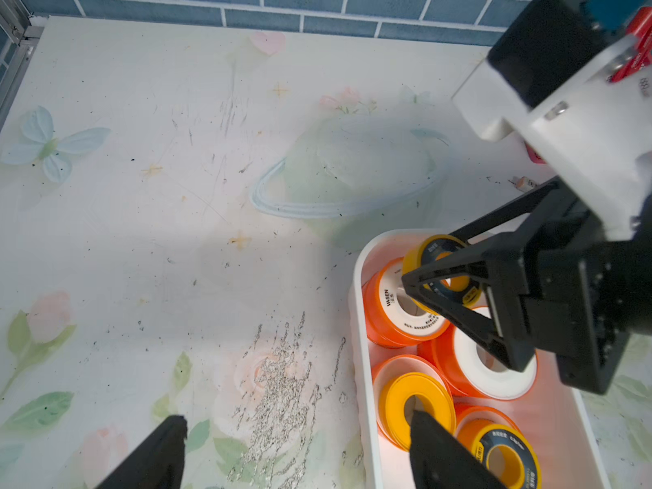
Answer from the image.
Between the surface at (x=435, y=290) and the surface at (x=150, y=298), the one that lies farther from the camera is the surface at (x=150, y=298).
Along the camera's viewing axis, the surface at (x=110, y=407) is 0.22 metres out.
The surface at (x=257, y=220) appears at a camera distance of 0.31 metres.
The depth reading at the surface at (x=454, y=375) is 0.23 metres.
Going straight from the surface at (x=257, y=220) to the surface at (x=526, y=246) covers 0.25 metres.
